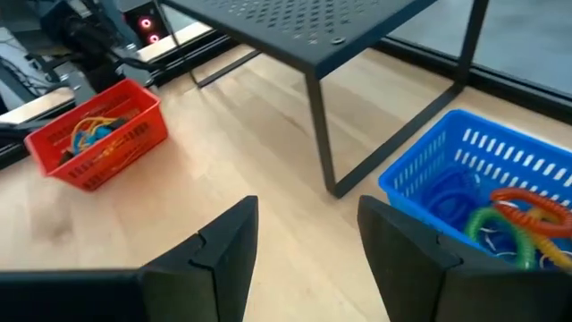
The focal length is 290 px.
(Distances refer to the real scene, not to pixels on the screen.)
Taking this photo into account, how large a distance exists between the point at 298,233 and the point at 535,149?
0.676ft

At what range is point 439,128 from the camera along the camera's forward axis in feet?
0.83

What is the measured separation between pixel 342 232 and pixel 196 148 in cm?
22.1

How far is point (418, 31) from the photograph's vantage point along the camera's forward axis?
200.7 centimetres

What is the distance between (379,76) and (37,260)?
0.47 m

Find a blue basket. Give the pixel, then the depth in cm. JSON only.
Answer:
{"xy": [483, 193], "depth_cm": 25.2}

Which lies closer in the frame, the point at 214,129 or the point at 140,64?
the point at 214,129

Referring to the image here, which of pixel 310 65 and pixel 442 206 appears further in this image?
pixel 442 206

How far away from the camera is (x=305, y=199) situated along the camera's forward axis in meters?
0.30

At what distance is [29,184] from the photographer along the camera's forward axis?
0.40 meters

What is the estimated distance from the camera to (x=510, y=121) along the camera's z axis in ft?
1.03

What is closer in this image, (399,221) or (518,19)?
(399,221)

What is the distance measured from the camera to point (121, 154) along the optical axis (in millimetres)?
368

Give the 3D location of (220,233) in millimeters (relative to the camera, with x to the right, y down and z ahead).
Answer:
(-16, 19, 74)

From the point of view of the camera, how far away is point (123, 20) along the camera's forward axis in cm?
198.0

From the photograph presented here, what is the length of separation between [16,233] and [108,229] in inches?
5.01

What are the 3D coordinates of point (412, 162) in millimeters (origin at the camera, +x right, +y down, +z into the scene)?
(108, 3, 245)

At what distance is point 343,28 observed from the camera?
201 mm
